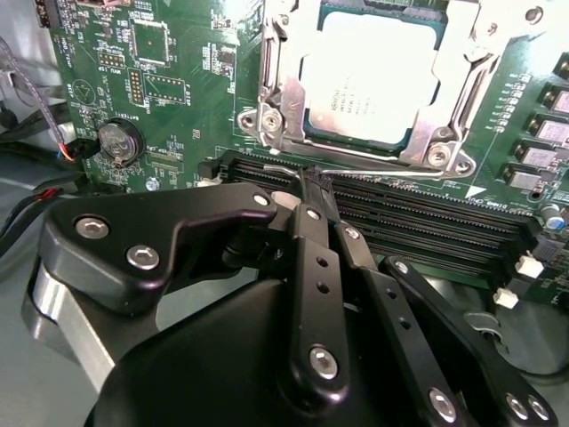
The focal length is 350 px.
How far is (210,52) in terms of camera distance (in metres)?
0.145

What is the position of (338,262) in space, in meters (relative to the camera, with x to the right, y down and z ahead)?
(0.015, 0.014, 0.098)

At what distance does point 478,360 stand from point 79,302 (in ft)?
0.301

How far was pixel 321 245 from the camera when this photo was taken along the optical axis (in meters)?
0.102

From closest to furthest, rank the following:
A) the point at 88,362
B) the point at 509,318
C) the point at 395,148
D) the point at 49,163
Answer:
the point at 88,362 → the point at 395,148 → the point at 509,318 → the point at 49,163

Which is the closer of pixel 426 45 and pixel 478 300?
pixel 426 45

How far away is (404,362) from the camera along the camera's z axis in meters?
0.073

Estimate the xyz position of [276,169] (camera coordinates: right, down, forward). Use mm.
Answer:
(-3, -19, 162)

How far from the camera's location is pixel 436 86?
0.412ft

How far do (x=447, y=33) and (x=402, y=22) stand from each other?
1.5cm

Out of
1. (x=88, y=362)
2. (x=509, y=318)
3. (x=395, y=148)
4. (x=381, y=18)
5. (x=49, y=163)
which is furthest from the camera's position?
(x=49, y=163)

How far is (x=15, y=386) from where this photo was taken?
0.394 feet

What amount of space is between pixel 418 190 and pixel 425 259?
3.8 centimetres

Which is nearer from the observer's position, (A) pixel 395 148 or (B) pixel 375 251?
(A) pixel 395 148

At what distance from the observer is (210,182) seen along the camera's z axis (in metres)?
0.164

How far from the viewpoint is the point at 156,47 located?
149 mm

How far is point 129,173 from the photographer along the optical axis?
19.3 centimetres

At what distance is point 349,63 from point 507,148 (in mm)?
71

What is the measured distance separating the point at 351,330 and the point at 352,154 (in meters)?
0.082

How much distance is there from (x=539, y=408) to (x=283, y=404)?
62 mm

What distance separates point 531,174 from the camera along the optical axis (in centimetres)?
13.4

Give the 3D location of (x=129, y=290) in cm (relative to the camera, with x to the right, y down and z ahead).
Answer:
(-2.9, 1.5, 6.7)

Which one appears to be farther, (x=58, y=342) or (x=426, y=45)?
(x=426, y=45)
